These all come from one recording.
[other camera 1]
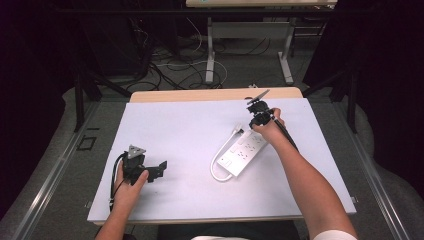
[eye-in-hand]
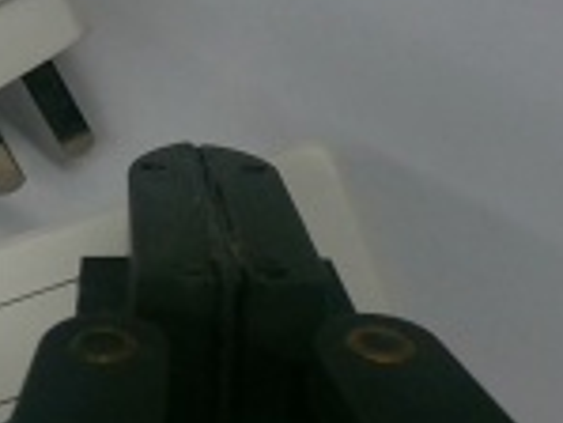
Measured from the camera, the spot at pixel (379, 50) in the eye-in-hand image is 6 inches away.
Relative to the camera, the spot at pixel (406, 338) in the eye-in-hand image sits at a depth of 3 inches.
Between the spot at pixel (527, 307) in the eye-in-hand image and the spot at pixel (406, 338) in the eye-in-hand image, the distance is 4 inches.
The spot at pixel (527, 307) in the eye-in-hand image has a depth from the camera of 6 inches.
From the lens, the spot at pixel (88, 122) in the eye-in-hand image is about 6 inches away.
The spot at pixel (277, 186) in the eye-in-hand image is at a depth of 4 inches.
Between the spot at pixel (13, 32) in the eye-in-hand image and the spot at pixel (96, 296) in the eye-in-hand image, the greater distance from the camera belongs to the spot at pixel (13, 32) in the eye-in-hand image.
